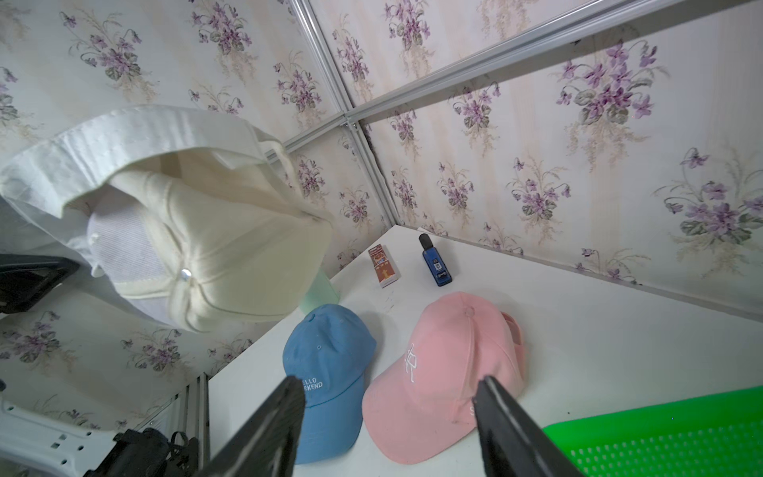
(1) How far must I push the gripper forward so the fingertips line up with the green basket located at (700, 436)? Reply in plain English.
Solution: The remaining forward travel before the fingers are even with the green basket located at (700, 436) is 7.5 centimeters.
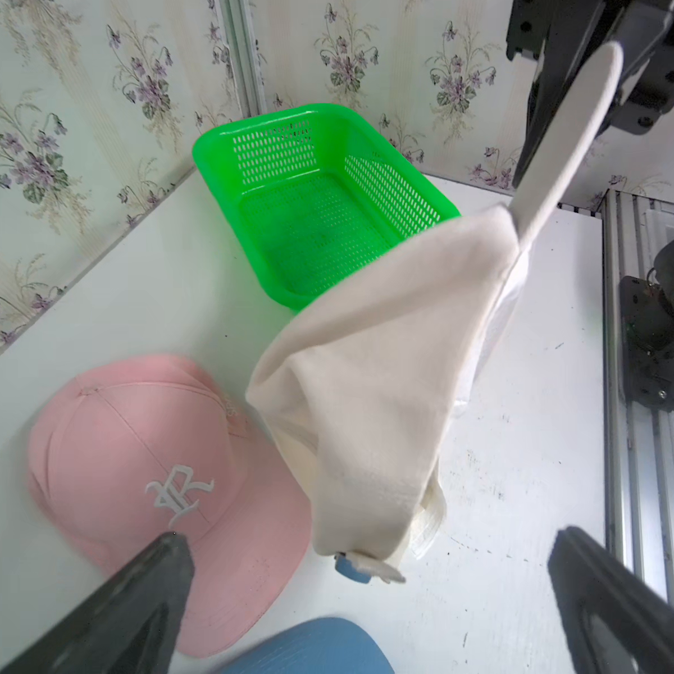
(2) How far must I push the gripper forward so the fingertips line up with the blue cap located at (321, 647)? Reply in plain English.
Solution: The remaining forward travel before the fingers are even with the blue cap located at (321, 647) is 10.0 centimeters.
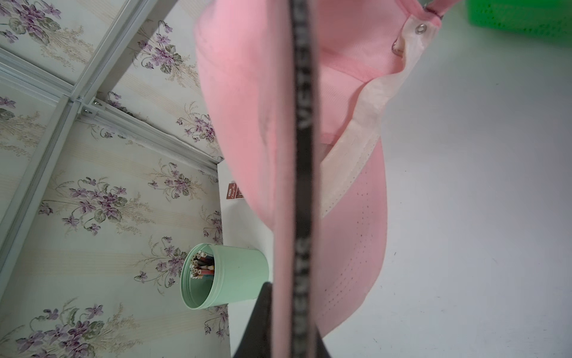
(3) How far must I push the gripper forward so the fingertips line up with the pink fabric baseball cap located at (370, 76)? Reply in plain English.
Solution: The remaining forward travel before the fingers are even with the pink fabric baseball cap located at (370, 76) is 12.6 centimeters.
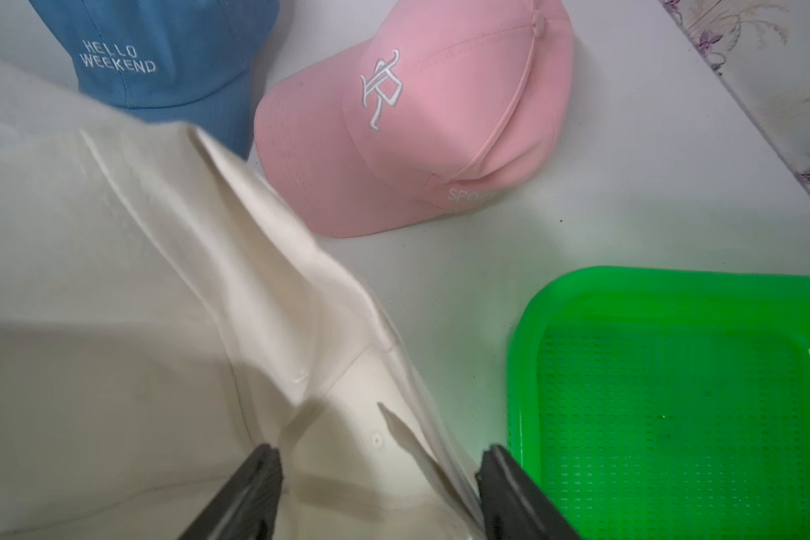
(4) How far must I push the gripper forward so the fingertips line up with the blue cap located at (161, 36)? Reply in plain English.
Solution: The remaining forward travel before the fingers are even with the blue cap located at (161, 36) is 21.8 centimeters.
